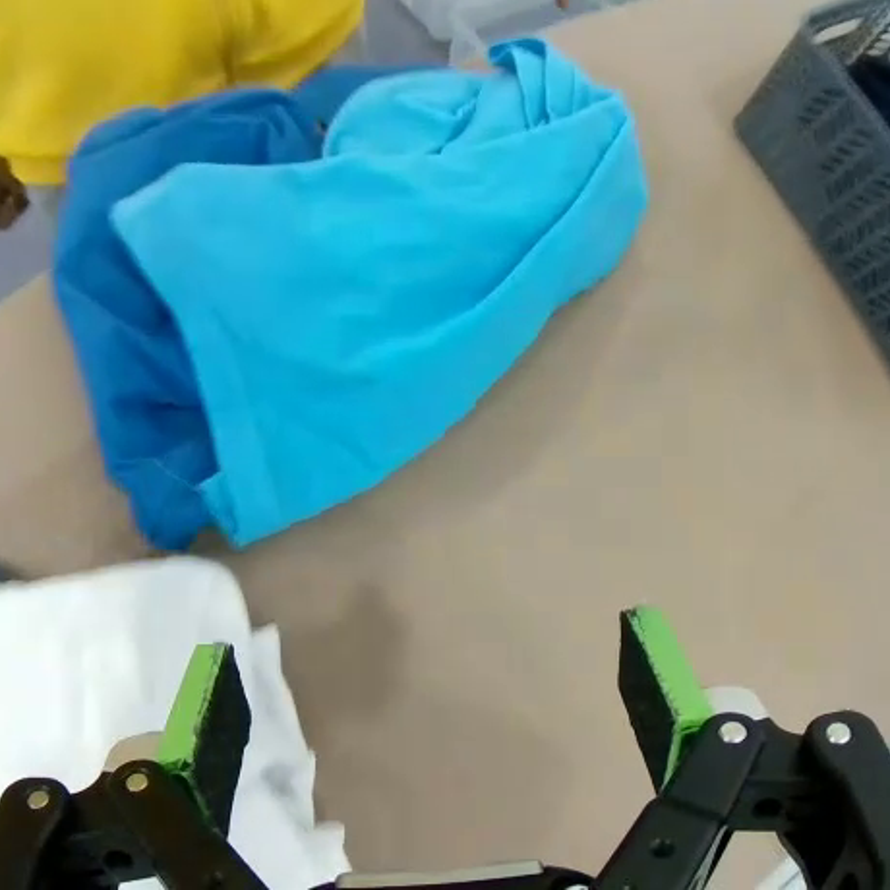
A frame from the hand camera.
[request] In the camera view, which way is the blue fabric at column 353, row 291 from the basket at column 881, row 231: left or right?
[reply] Left
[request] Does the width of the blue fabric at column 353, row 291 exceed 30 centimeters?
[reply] No
